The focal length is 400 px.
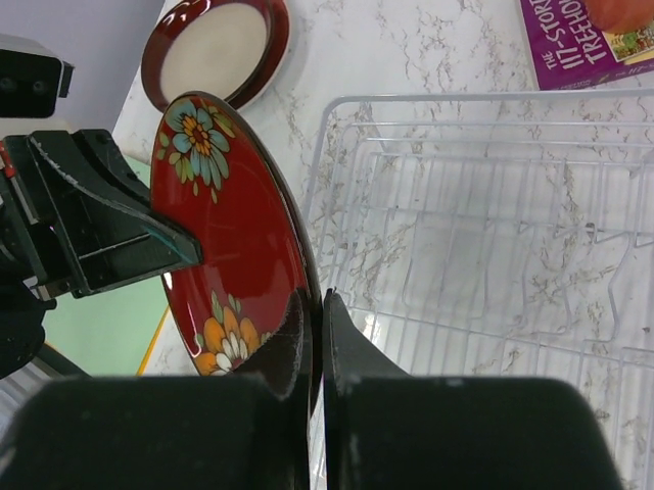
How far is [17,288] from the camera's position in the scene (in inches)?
11.92

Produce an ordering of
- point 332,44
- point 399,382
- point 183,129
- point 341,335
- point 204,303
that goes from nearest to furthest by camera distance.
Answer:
point 399,382 → point 341,335 → point 183,129 → point 204,303 → point 332,44

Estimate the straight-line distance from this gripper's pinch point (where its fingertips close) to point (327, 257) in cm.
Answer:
31.9

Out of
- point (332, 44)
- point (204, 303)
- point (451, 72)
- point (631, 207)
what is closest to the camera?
point (204, 303)

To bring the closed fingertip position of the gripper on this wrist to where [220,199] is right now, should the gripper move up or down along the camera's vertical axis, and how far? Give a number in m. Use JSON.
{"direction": "up", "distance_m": 0.043}

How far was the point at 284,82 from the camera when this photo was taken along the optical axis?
0.542m

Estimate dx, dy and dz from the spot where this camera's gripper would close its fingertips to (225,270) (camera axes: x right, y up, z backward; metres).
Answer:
(-0.050, 0.008, -0.061)

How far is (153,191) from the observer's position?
22.7 cm

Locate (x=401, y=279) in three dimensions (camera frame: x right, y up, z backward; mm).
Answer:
(81, -36, -428)

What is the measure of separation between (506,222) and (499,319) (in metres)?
0.096

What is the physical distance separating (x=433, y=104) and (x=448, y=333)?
253 millimetres

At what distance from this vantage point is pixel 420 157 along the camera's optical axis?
1.461 feet

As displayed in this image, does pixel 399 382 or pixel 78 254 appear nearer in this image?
pixel 399 382

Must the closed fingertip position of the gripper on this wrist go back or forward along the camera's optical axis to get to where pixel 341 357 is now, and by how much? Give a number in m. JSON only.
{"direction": "back", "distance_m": 0.063}

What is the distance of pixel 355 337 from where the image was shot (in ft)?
0.325

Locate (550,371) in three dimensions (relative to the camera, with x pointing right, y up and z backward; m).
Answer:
(0.204, -0.114, -0.359)

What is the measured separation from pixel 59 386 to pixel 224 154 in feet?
0.496

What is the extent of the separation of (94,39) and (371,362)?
785mm

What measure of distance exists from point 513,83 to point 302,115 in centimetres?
24.9

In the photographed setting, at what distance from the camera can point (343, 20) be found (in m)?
0.523

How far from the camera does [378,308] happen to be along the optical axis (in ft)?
1.417

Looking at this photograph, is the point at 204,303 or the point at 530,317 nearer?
the point at 204,303

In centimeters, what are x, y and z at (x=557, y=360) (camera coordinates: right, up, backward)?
(21.0, -10.4, -35.8)

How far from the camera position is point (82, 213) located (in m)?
0.240

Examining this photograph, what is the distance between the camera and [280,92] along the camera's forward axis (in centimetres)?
54.1

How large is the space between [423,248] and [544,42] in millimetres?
236

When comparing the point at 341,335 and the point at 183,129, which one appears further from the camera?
the point at 183,129
